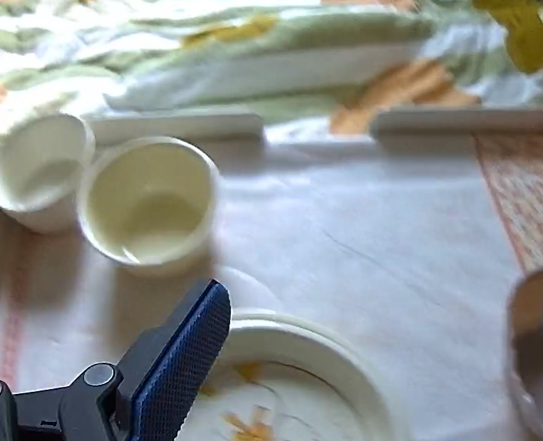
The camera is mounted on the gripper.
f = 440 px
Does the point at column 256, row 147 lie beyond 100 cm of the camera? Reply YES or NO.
NO
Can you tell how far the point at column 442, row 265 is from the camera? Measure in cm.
Approximately 35.4 cm
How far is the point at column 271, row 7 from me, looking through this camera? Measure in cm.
Approximately 84.6 cm
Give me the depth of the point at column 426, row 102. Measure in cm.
Approximately 71.4 cm
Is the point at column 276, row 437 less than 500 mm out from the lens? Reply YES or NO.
YES
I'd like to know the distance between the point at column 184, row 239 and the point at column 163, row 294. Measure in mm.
Approximately 50 mm
